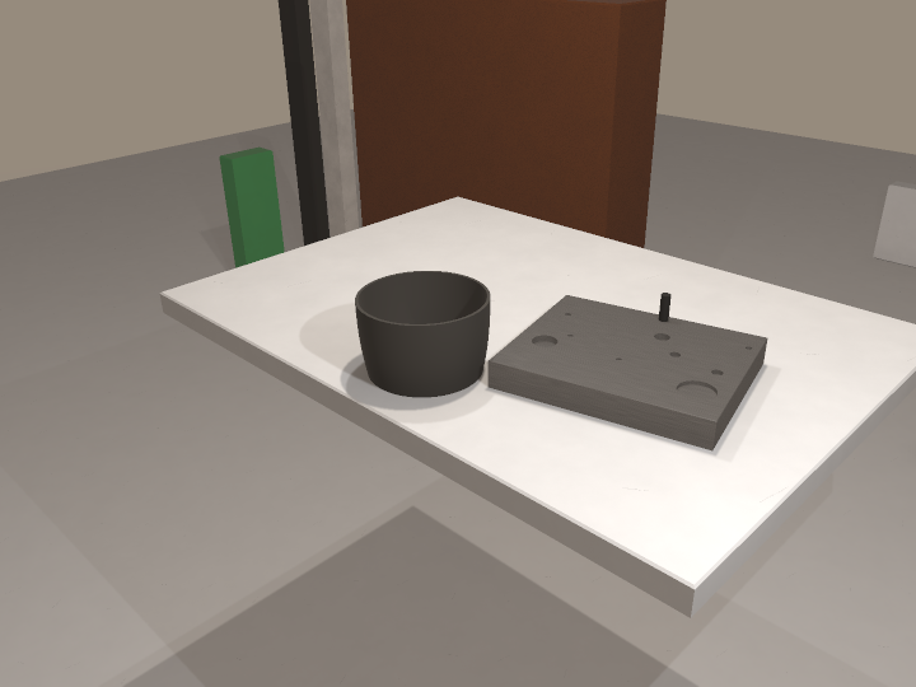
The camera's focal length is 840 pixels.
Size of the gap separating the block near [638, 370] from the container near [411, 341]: 1 cm
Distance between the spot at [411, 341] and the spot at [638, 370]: 21 cm
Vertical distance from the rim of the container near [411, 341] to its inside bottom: 7 cm
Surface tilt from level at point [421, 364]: 85 deg
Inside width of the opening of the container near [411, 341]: 12 cm
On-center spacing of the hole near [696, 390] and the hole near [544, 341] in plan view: 16 cm
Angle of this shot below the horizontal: 27 deg
